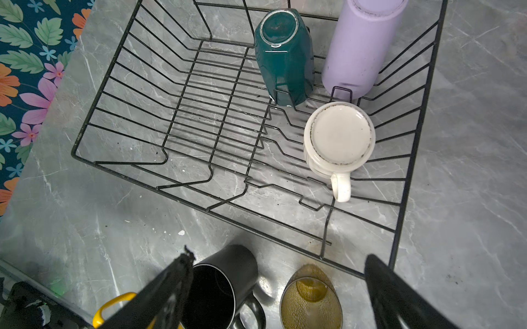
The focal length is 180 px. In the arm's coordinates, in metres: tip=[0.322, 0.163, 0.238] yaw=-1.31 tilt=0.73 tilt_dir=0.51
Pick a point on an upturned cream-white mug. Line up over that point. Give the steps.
Upturned cream-white mug: pixel (339, 136)
Where the gripper would land: (303, 222)
Gap right in the image ≈ 0.053 m
Gap up in the image ≈ 0.100 m
Image right, in the arm's axes = (cos(yaw), sin(yaw)) = (cos(-1.31), sin(-1.31)) = (0.258, -0.966)
Image up, in the arm's axes = (-sin(yaw), cos(yaw)) = (0.966, 0.258)
Move = gap right × image right + gap up × image up = 0.053 × (0.258, -0.966) + 0.100 × (0.966, 0.258) = (0.110, -0.025) m
Target = tip + move = (0.322, 0.163) + (0.110, -0.025) = (0.432, 0.138) m
Distance to move = √(0.110² + (-0.025)²) = 0.113 m
Lined up already (within 0.02 m)? 0.113 ≥ 0.02, so no
